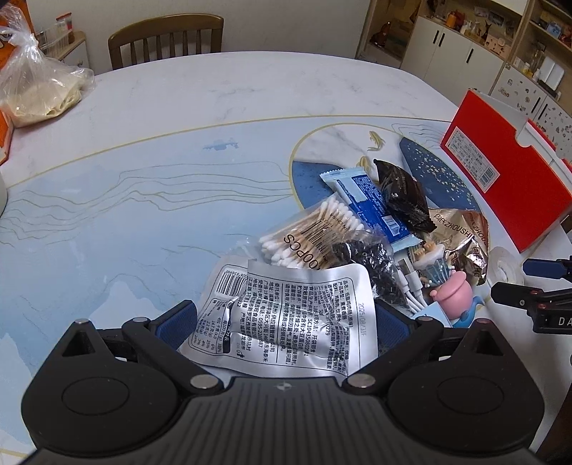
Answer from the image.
[INFO] the silver pouch seen at (296, 314) distance from lens: 13.8 cm
[INFO] the spot at (297, 107) farther than the spot at (76, 332) by: 25.4 cm
[INFO] camera depth of the spot at (370, 82): 44.7 cm
[INFO] the spot at (76, 332) distance from the spot at (154, 299): 8.9 cm
